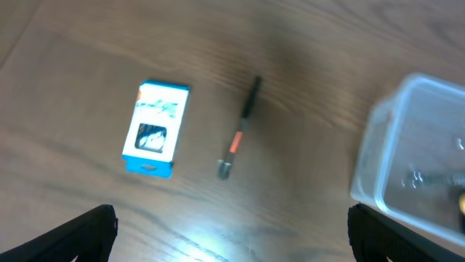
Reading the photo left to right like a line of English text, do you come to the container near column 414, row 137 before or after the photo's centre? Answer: After.
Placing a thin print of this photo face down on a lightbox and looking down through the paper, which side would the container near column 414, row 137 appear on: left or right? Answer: Left.
